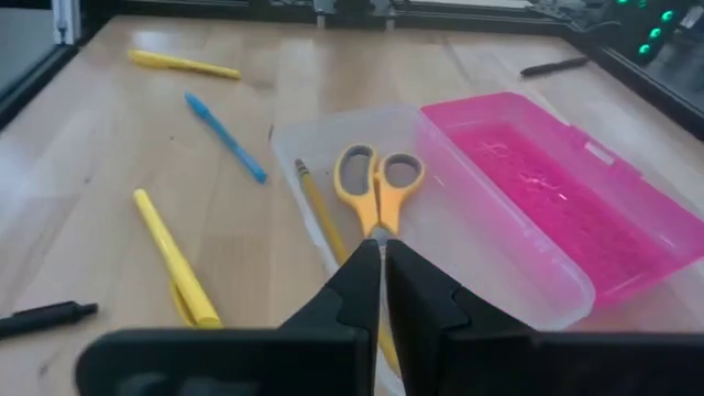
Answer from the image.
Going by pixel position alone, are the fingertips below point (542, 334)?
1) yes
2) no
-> 2)
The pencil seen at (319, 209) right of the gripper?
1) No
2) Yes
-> 1)
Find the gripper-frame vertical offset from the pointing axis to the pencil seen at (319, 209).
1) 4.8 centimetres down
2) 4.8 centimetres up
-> 1)
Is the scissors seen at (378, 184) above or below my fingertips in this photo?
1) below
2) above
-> 2)
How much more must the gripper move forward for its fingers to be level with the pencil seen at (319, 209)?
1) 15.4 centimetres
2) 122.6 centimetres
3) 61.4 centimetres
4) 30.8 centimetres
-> 1)
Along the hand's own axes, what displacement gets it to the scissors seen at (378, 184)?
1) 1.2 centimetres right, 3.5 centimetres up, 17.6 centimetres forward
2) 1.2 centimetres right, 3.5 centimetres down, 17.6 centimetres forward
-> 2)
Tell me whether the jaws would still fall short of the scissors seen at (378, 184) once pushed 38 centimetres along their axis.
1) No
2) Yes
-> 1)
